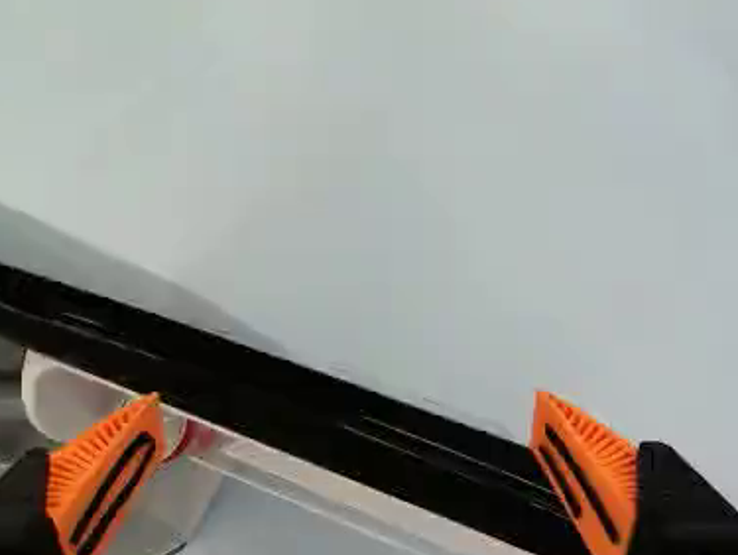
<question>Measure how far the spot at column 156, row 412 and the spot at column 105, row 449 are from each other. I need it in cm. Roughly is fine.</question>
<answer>3 cm</answer>
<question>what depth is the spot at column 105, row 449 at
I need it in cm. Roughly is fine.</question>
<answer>14 cm</answer>
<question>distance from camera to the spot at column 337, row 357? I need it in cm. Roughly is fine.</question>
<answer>102 cm</answer>
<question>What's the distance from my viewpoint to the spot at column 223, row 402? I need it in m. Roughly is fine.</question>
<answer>0.24 m</answer>
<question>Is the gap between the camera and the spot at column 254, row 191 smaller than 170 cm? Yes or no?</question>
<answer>Yes</answer>
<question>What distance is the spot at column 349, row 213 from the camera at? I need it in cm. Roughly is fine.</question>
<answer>111 cm</answer>
